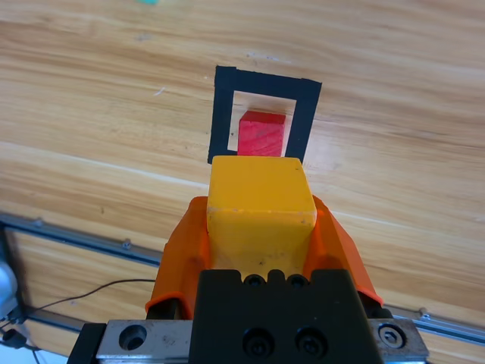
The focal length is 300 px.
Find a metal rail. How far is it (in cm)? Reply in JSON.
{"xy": [76, 239], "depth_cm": 40.3}
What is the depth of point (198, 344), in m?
0.07
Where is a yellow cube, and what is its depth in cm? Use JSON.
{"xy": [260, 201], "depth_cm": 12.4}
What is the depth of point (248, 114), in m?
0.29
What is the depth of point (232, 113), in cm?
30.4
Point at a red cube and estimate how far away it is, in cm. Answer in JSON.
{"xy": [261, 133], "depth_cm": 26.3}
